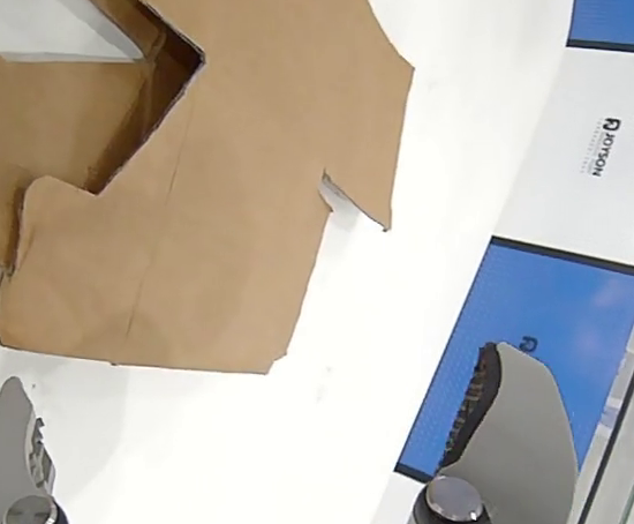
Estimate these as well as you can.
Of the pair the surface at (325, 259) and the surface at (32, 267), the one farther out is the surface at (325, 259).
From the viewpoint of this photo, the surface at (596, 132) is 350.3 centimeters away.
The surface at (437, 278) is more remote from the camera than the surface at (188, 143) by 35.0 centimeters.
